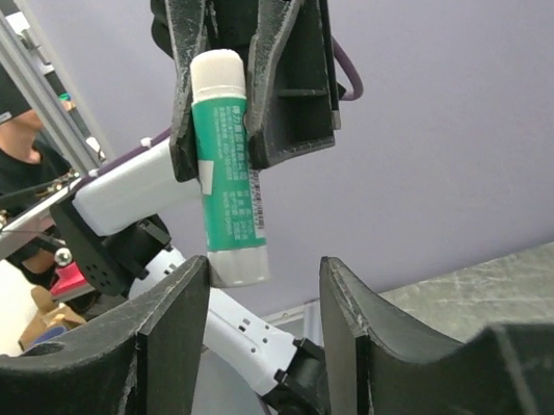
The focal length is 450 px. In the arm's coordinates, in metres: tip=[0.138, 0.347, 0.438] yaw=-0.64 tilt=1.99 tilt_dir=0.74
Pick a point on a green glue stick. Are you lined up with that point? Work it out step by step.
Green glue stick: at (228, 177)
Where the gripper would land if lowered vertically: (266, 265)
Gap right in the picture ≈ 0.002 m
Gap up in the picture ≈ 0.002 m
Picture right, in the arm's axes = (cos(yaw), sin(yaw)) = (cos(-0.64), sin(-0.64)) = (0.802, -0.597)
Picture up, in the arm's axes = (-sin(yaw), cos(yaw)) = (0.597, 0.802)
Move = gap right × picture right + gap up × picture up = 0.002 × (0.802, -0.597) + 0.002 × (0.597, 0.802) = (0.003, 0.000) m
Goal = tip + move = (0.138, 0.347) + (0.003, 0.000) = (0.141, 0.347) m
Length of the move = √(0.003² + 0.000²) = 0.003 m
Lined up (within 0.02 m)? 0.003 < 0.02, so yes
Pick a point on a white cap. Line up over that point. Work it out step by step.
White cap: at (215, 66)
Where the gripper would land if lowered vertically: (266, 265)
Gap right in the picture ≈ 0.010 m, ignoring height (the point only appears left of the landing spot because of the viewpoint)
Gap up in the picture ≈ 0.019 m
Picture right, in the arm's axes = (cos(yaw), sin(yaw)) = (cos(-0.64), sin(-0.64)) = (0.802, -0.597)
Picture up, in the arm's axes = (-sin(yaw), cos(yaw)) = (0.597, 0.802)
Move = gap right × picture right + gap up × picture up = 0.010 × (0.802, -0.597) + 0.019 × (0.597, 0.802) = (0.019, 0.009) m
Goal = tip + move = (0.138, 0.347) + (0.019, 0.009) = (0.157, 0.356) m
Length of the move = √(0.019² + 0.009²) = 0.021 m
Lined up before the move (within 0.02 m)? 0.021 ≥ 0.02, so no
